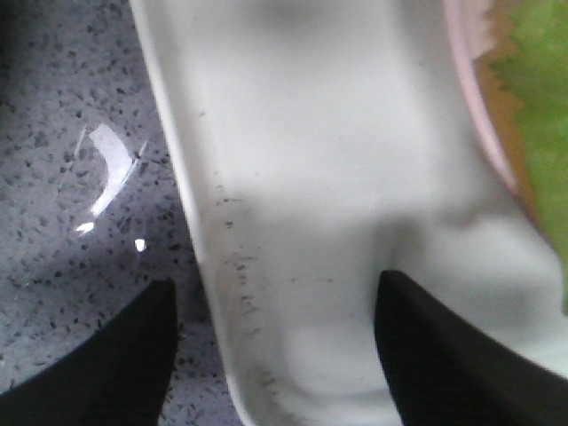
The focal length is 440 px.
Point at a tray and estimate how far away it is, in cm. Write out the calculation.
Pixel: (293, 160)
Edge pixels: (190, 232), (484, 157)
Size in the image = √((484 - 190)² + (232 - 157)²) = 303 px
Physical size ≈ 8.4 cm
Distance = focal length × physical size / size in the image = 440 × 8.4 / 303 = 12.2 cm
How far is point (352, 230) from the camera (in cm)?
12.7
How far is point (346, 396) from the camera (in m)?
0.132
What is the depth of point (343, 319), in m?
0.130
